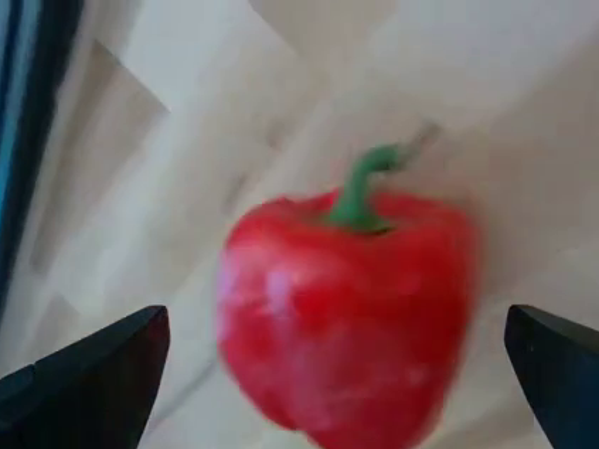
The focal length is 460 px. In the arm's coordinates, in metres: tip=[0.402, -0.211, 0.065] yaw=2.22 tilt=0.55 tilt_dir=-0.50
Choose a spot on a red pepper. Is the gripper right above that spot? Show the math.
Red pepper: pixel (350, 268)
Where the gripper would land: (376, 297)
Gap right in the picture ~ -0.009 m
Gap up in the picture ~ 0.005 m
Picture right, in the arm's axes = (cos(yaw), sin(yaw)) = (cos(2.22), sin(2.22)) = (-0.605, 0.797)
Picture up, in the arm's axes = (-sin(yaw), cos(yaw)) = (-0.797, -0.605)
Move = gap right * picture right + gap up * picture up = -0.009 * (-0.605, 0.797) + 0.005 * (-0.797, -0.605) = (0.001, -0.010) m
Goal = tip + move = (0.402, -0.211) + (0.001, -0.010) = (0.403, -0.221) m
Length of the move = sqrt(0.001**2 + (-0.010)**2) = 0.010 m
Lined up (within 0.02 m)? 0.010 < 0.02, so yes
